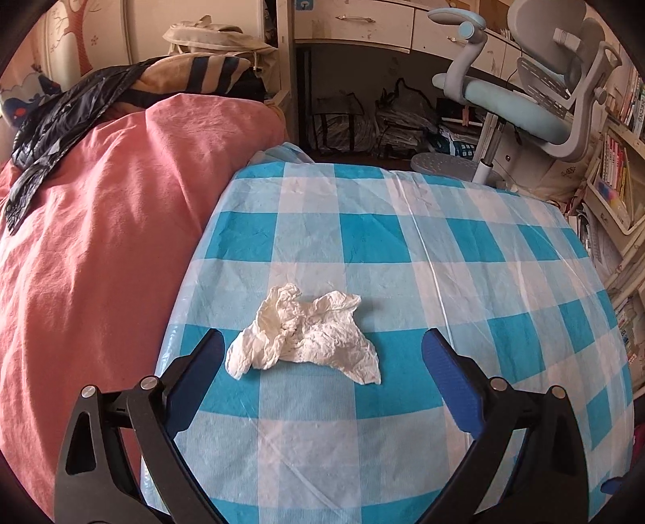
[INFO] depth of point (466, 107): 0.980 meters.
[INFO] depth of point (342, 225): 0.211 meters.
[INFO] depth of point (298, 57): 0.707 meters.
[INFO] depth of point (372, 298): 0.168 meters.
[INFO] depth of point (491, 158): 0.598 meters.
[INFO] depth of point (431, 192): 0.248 meters.
